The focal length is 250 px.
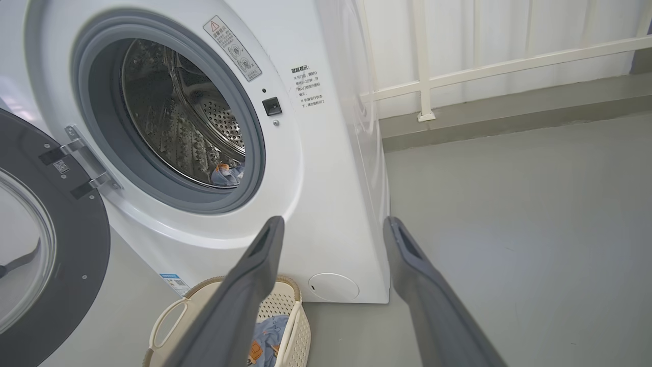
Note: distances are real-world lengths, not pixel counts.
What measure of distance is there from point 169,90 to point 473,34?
3.380 ft

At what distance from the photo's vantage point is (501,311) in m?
0.45

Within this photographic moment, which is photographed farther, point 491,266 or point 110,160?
point 491,266

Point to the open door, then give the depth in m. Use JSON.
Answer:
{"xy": [76, 255], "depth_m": 0.408}

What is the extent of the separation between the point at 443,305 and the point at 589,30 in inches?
51.69

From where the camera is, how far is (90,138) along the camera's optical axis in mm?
414

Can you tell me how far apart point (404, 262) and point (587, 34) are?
51.26 inches

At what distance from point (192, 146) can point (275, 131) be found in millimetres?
295

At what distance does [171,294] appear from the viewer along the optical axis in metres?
0.71

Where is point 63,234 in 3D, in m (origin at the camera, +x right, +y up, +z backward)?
(-0.429, -0.082, -0.391)

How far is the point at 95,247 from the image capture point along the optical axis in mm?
435

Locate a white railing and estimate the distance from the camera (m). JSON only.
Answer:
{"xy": [459, 77], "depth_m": 0.994}

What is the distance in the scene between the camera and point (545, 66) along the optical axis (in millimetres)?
971

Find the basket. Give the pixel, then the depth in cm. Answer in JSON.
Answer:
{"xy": [296, 316], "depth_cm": 40.7}

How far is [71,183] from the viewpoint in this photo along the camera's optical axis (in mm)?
405

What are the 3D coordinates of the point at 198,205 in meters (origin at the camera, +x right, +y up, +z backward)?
(-0.236, -0.041, -0.465)

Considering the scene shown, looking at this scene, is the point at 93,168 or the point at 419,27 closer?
the point at 93,168

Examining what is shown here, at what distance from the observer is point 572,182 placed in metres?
0.65

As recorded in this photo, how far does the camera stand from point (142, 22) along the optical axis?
0.29 m

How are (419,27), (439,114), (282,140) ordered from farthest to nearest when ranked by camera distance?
(439,114)
(419,27)
(282,140)
